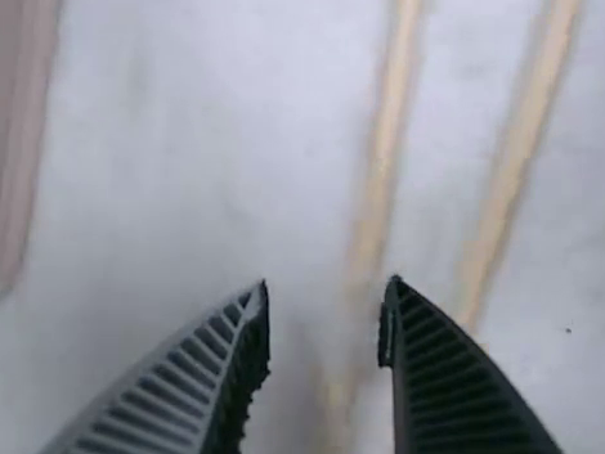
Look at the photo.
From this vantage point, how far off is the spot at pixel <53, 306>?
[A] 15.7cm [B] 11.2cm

[A]

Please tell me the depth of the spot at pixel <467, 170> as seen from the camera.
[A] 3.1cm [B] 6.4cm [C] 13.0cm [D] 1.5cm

[C]

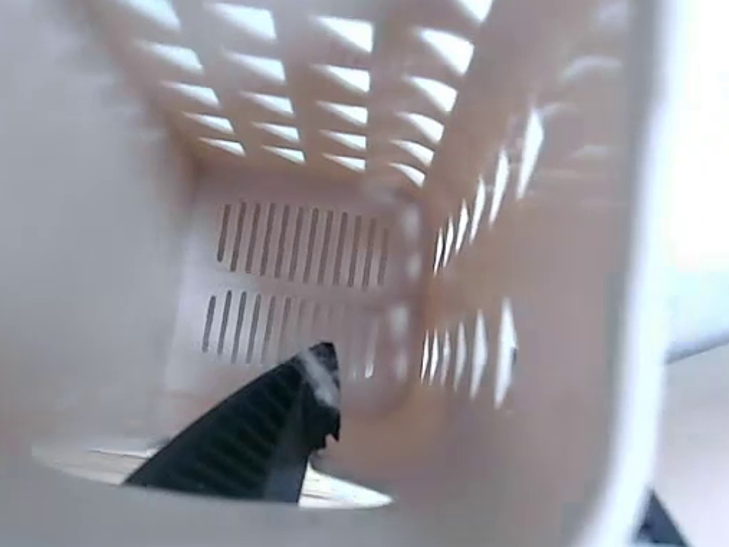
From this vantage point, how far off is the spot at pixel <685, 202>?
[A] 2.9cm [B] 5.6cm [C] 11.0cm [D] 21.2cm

[D]

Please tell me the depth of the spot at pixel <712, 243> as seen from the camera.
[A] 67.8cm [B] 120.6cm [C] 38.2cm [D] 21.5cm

[D]

